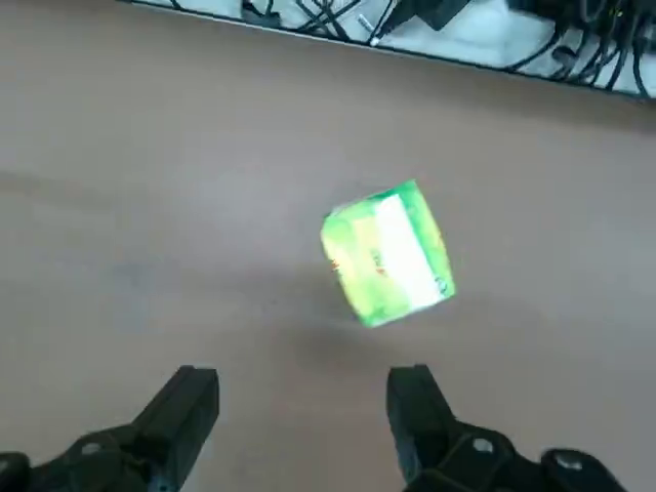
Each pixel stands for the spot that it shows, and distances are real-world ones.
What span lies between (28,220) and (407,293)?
43.2 centimetres

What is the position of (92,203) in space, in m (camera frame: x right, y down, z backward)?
(-0.272, -0.054, -0.449)

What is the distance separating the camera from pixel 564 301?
46.7 centimetres

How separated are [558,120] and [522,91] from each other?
5.4 cm

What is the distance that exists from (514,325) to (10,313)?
582 mm

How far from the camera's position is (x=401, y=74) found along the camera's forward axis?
45.7cm

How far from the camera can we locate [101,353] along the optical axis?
0.452m

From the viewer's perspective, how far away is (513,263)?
46.4 centimetres

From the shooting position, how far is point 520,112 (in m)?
0.462

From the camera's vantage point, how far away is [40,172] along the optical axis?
44.8 centimetres

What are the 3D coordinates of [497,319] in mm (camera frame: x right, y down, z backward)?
(196, 81, -465)

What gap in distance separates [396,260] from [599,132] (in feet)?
0.990

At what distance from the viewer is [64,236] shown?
0.449m

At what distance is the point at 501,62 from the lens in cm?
47.0

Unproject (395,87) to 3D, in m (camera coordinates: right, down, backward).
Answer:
(0.074, -0.188, -0.458)

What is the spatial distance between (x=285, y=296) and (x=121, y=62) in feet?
1.073

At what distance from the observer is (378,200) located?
1.308 ft

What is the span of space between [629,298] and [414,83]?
36.2 cm
